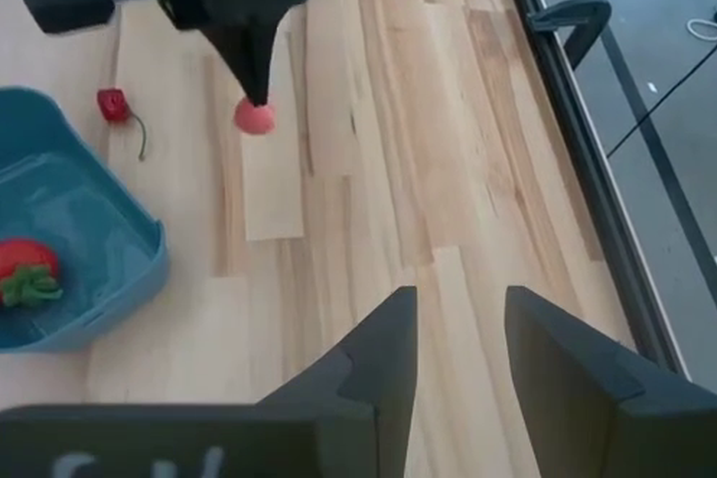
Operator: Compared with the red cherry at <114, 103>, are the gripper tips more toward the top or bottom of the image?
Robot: The gripper tips are closer to the bottom edge than the red cherry at <114, 103>.
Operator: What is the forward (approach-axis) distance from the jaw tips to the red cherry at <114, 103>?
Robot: Around 10.2 inches to go.
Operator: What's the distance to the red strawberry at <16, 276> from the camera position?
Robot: Its depth is about 10.5 inches.
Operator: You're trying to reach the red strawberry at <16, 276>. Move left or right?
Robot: For the red strawberry at <16, 276>, it's left.
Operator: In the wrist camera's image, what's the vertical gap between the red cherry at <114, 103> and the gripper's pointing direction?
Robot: Looks like 0.7 inches up.
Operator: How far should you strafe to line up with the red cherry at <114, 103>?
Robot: About 9.5 inches left.
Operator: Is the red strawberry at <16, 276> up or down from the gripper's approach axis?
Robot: It's down in the gripper's frame.
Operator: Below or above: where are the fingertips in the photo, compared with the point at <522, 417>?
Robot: The fingertips appear above the point at <522, 417> in the photo.
